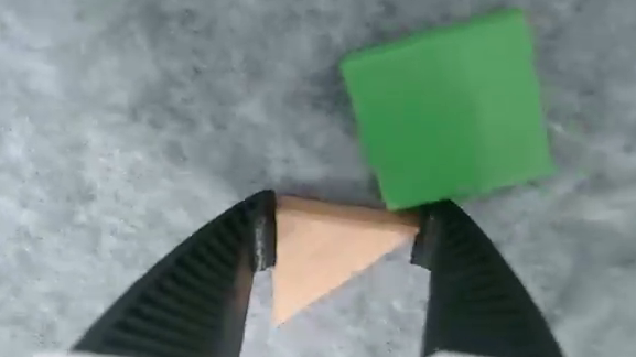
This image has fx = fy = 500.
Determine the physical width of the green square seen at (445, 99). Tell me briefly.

Just about 34 mm.

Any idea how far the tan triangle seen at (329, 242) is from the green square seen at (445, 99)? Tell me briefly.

Roughly 43 mm in a straight line.

